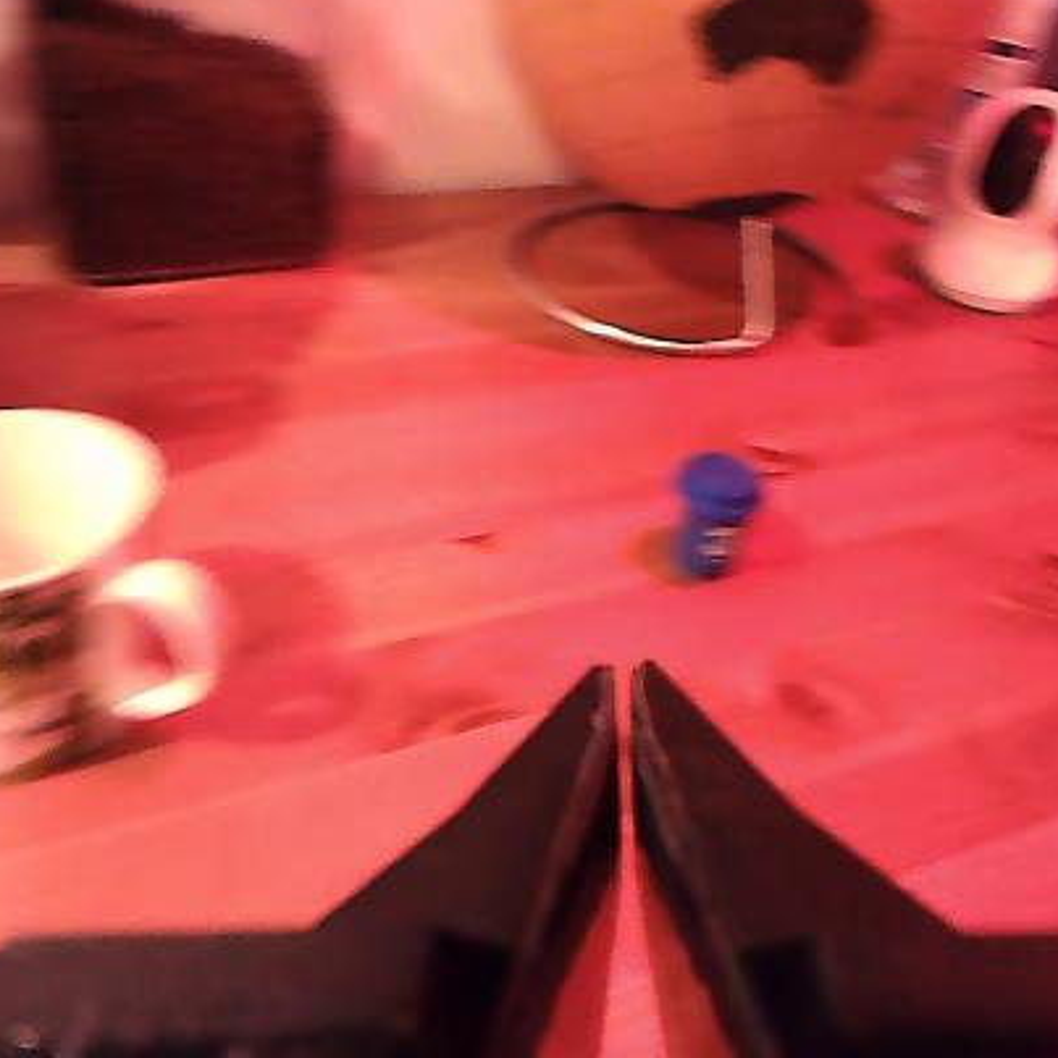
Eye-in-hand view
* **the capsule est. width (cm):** 2.4
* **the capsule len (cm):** 4.8
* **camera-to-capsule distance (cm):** 42.9
